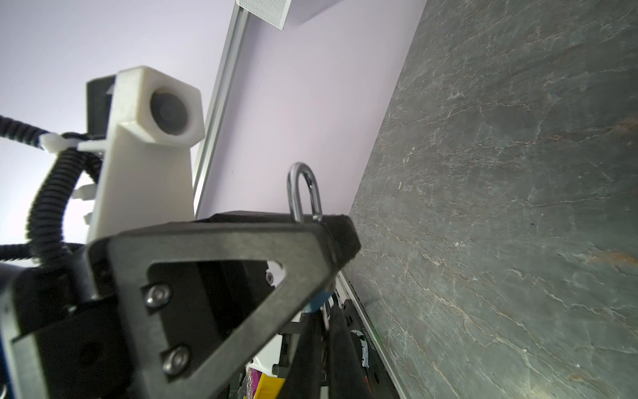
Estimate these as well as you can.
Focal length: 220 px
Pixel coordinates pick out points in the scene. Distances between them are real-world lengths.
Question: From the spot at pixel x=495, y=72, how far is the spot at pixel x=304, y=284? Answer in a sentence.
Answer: The distance of the spot at pixel x=495, y=72 from the spot at pixel x=304, y=284 is about 376 mm.

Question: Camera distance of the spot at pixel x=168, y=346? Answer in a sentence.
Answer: The picture puts the spot at pixel x=168, y=346 at a depth of 75 mm.

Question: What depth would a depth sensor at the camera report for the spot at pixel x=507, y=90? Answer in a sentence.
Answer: The range from the camera to the spot at pixel x=507, y=90 is 278 mm.

